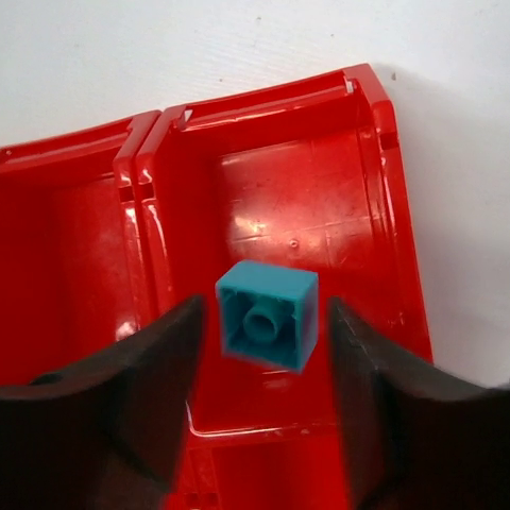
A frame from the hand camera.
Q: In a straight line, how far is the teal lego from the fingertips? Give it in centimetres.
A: 0.4 centimetres
